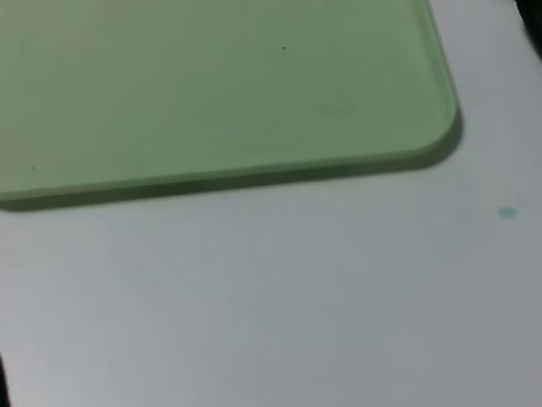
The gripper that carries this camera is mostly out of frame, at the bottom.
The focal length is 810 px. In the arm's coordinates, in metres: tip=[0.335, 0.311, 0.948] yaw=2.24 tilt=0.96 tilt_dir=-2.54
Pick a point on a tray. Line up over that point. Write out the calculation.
Tray: at (201, 177)
Going straight down, the gripper lands: below the image
Gap right in the image ≈ -0.038 m
Gap up in the image ≈ 0.187 m
Image right, in the arm's axes = (cos(yaw), sin(yaw)) = (cos(2.24), sin(2.24)) = (-0.620, 0.784)
Image up, in the arm's axes = (-sin(yaw), cos(yaw)) = (-0.784, -0.620)
Move = gap right × image right + gap up × image up = -0.038 × (-0.620, 0.784) + 0.187 × (-0.784, -0.620) = (-0.123, -0.146) m
New position = tip + move = (0.335, 0.311) + (-0.123, -0.146) = (0.212, 0.165) m
Distance to move = √((-0.123)² + (-0.146)²) = 0.191 m
Lined up already (within 0.02 m)? 0.191 ≥ 0.02, so no
